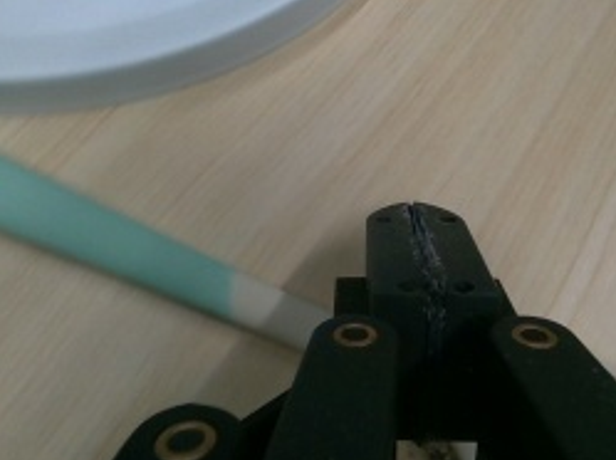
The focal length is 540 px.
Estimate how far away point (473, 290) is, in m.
0.076
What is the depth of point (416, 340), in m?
0.076
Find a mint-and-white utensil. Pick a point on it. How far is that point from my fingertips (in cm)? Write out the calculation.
Where the fingertips would meet: at (409, 251), depth ≈ 11.4 cm
Mint-and-white utensil: at (35, 208), depth ≈ 10.9 cm
Ahead = object depth - fingertip depth = 10.9 - 11.4 = -0.5 cm
Right of the fingertips ≈ -7.6 cm
Down from the fingertips ≈ -0.9 cm
Total distance = √(ahead² + right² + down²) = √((-0.5)² + (-7.6)² + (-0.9)²) = 7.7 cm
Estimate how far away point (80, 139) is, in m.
0.117
